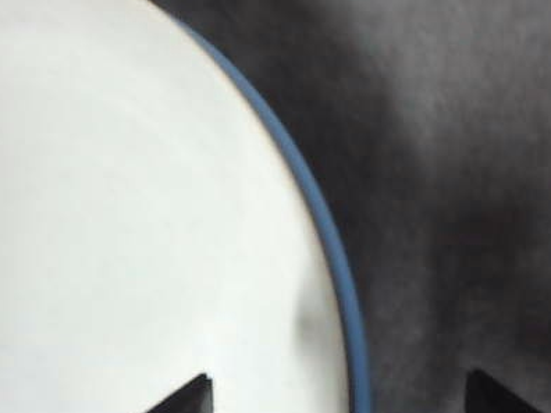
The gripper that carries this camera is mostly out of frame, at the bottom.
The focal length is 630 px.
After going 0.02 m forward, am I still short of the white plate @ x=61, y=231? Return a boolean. True
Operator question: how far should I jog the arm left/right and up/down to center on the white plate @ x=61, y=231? 0.073 m left and 0.015 m up.
